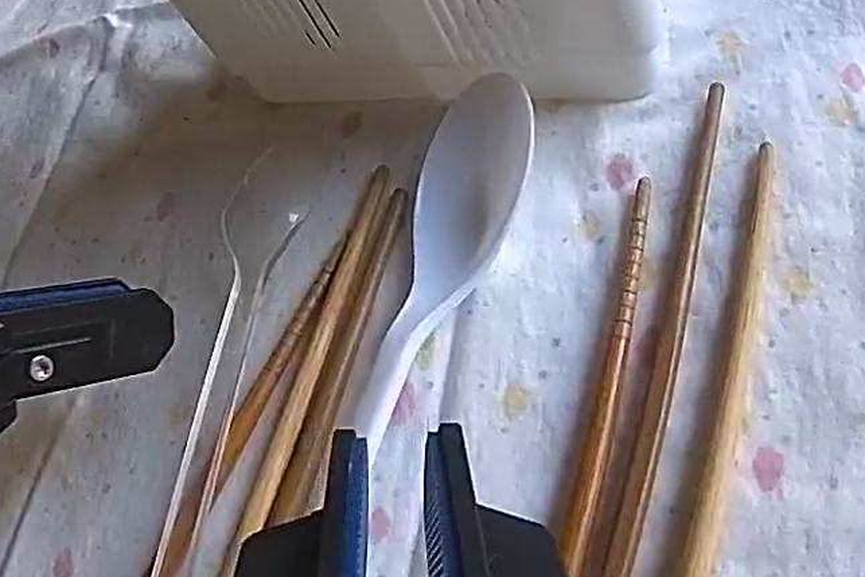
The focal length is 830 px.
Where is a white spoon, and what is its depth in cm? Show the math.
Position in the image: (479, 152)
Opposite edges: (404, 382), (506, 76)
Apparent size = √((506 - 404)² + (382 - 76)²) = 323 px
Actual size ≈ 8.4 cm
Depth = focal length · actual size / apparent size = 830 · 8.4 / 323 = 21.6 cm
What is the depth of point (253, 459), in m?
0.205
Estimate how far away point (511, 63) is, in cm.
20.7
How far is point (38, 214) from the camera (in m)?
0.294
